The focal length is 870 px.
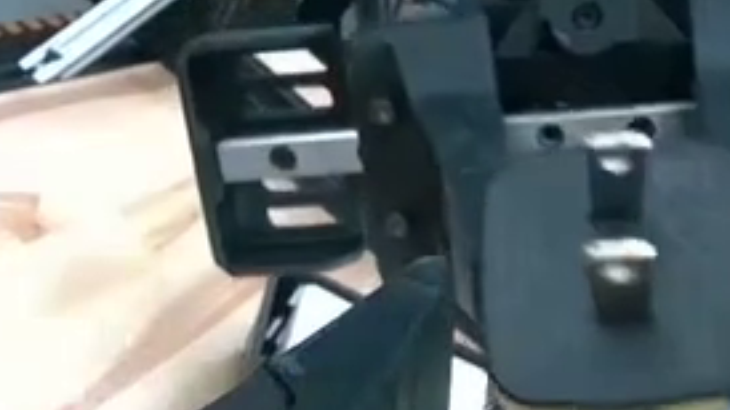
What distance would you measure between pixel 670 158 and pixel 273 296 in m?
0.373

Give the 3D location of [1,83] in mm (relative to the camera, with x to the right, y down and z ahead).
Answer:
(-208, -73, 559)

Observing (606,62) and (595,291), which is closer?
(595,291)

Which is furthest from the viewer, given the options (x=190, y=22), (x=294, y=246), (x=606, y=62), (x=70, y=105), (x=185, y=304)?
(x=190, y=22)

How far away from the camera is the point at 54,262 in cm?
47.8

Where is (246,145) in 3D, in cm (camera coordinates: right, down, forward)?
(-2.5, -1.4, 20.4)

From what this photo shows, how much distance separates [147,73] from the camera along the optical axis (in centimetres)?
65.7

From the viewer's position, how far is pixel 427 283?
0.099 metres

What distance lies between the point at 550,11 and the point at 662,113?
33mm

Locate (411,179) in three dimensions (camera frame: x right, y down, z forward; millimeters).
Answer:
(11, -5, 183)

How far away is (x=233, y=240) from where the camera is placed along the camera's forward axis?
0.216 metres

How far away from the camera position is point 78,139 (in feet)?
1.835

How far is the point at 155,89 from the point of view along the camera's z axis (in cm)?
64.9

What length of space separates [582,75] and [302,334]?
0.289m

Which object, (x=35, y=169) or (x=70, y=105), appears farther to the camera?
(x=70, y=105)

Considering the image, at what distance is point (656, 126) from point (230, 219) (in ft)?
0.331

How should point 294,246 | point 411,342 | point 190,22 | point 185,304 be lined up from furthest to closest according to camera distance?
point 190,22 > point 185,304 > point 294,246 > point 411,342

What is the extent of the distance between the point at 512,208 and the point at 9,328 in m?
0.379

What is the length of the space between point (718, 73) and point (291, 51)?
0.305ft

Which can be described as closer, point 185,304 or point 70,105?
point 185,304

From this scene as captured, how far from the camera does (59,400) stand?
421 millimetres

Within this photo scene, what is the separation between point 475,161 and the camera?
0.148 meters

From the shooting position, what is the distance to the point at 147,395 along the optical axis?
0.448m
